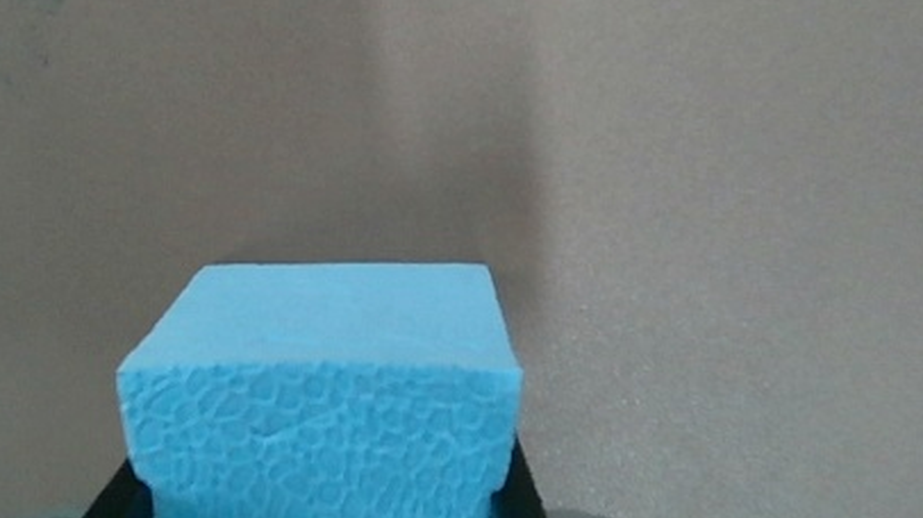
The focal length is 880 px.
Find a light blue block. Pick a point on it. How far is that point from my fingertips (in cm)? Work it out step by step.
Where the fingertips would meet: pixel (331, 497), depth: about 16.4 cm
Light blue block: pixel (321, 410), depth: about 12.7 cm
Ahead = object depth - fingertip depth = 12.7 - 16.4 = -3.7 cm
Right of the fingertips: about 0.1 cm
Down from the fingertips: about -2.7 cm
Total distance = sqrt(ahead^2 + right^2 + down^2) = sqrt((-3.7)^2 + 0.1^2 + (-2.7)^2) = 4.6 cm
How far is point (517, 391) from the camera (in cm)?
12.7
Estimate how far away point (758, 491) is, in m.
0.187
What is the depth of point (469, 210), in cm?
18.3
